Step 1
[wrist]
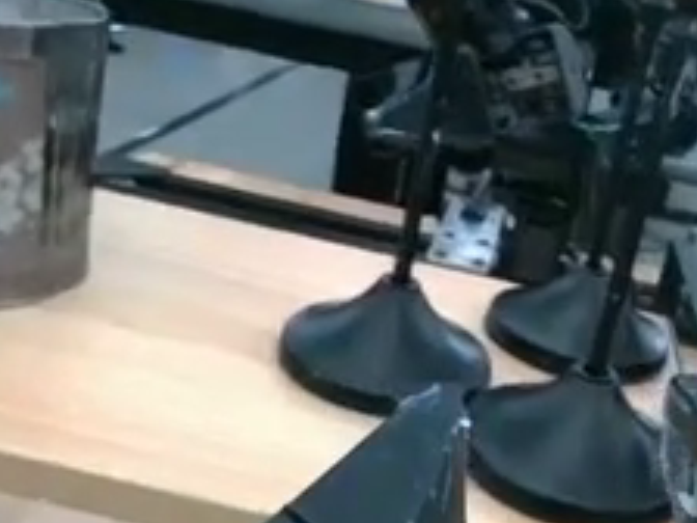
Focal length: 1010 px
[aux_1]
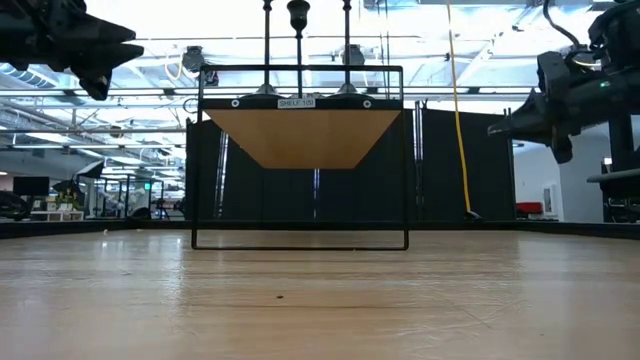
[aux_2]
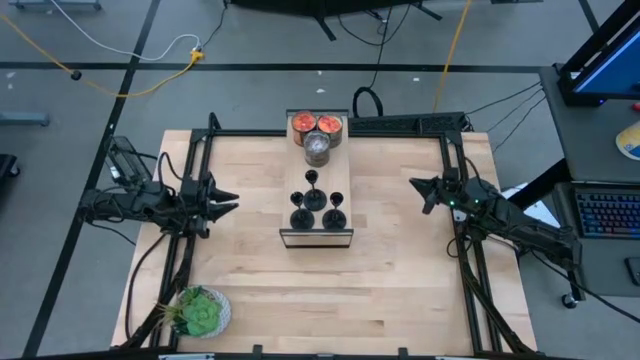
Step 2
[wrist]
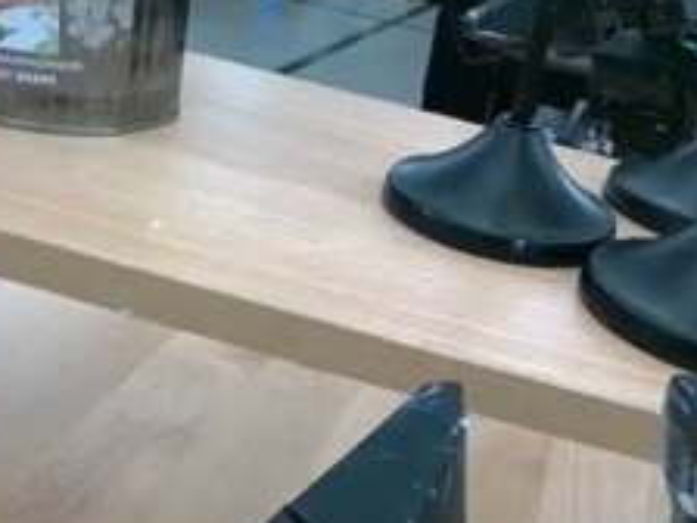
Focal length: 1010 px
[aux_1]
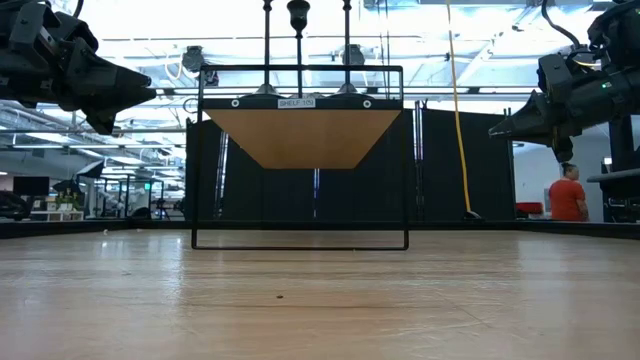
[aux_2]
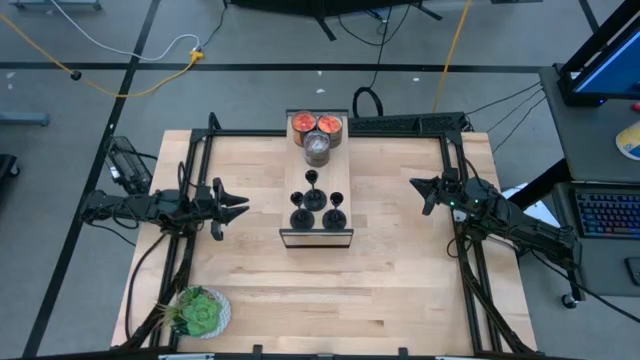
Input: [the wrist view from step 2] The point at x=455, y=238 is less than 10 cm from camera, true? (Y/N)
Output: N.
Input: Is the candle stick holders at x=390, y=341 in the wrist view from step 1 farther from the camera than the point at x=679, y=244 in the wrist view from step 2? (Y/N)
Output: Y.
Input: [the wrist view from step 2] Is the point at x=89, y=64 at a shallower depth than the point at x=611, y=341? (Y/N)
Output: N.
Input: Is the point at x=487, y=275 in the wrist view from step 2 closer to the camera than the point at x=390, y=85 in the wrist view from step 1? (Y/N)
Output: Y.
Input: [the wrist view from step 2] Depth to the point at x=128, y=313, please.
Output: 22.3 cm.
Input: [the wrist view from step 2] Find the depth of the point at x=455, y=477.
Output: 8.7 cm.
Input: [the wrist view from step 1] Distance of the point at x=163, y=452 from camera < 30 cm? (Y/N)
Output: Y.
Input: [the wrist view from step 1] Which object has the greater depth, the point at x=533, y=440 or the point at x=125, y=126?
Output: The point at x=125, y=126.
